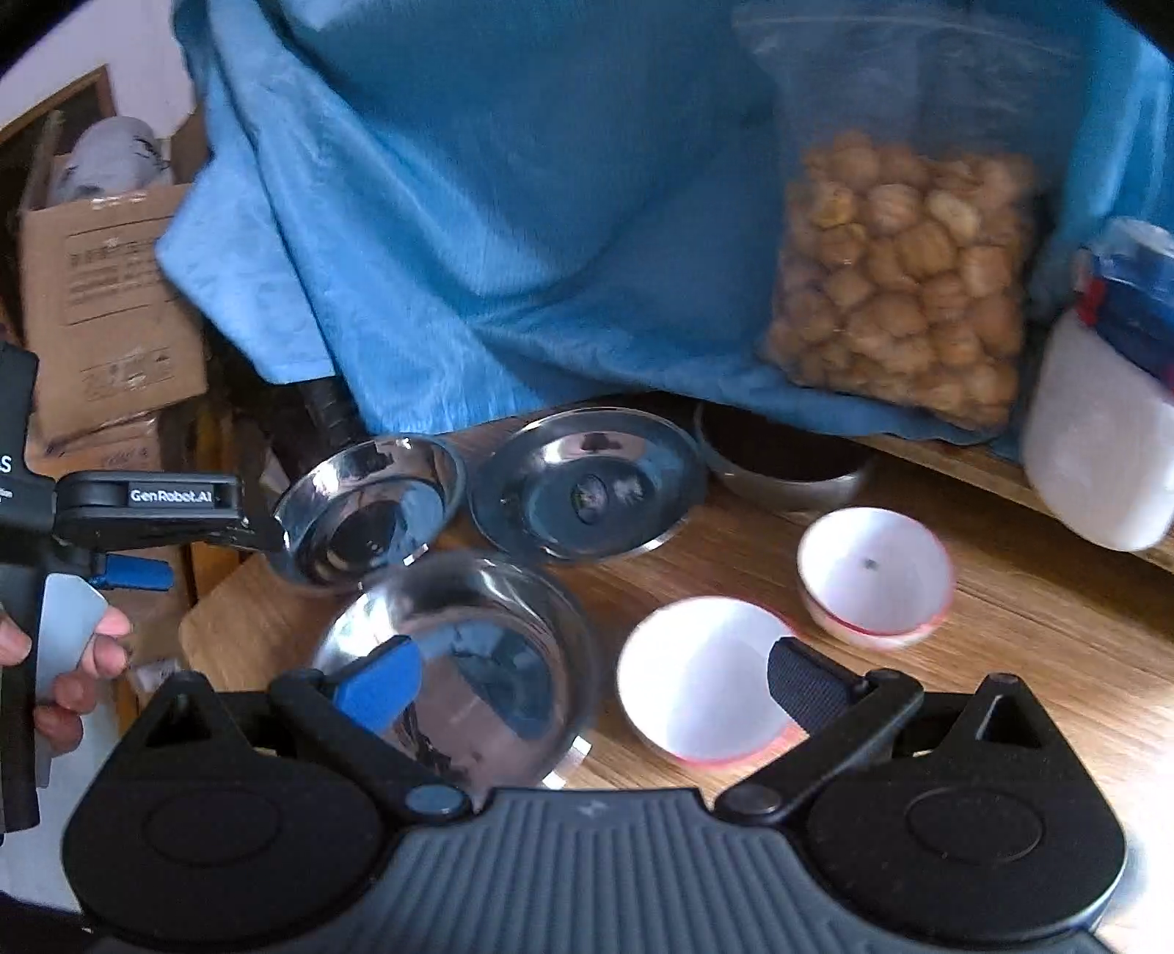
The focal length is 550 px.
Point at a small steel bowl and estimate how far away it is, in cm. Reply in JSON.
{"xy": [585, 485], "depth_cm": 41.7}
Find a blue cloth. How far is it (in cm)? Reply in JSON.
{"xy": [478, 210], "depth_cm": 41.4}
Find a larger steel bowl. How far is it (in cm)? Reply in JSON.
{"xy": [507, 697], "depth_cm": 28.6}
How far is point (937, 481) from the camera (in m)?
0.370
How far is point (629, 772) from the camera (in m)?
0.258
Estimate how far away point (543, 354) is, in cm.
46.2
